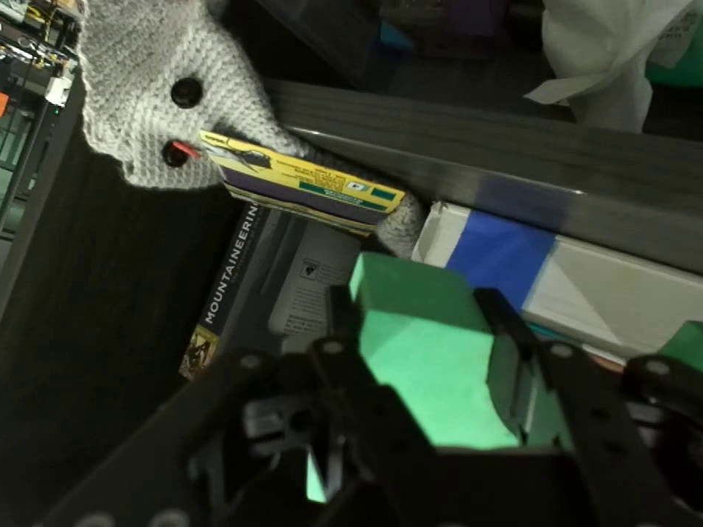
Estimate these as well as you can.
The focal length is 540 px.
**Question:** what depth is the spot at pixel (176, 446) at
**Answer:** 89 mm

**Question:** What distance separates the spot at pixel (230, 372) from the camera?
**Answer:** 112 mm

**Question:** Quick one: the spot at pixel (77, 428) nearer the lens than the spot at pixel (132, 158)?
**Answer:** No

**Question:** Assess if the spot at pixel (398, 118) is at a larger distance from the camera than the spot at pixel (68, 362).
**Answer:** No

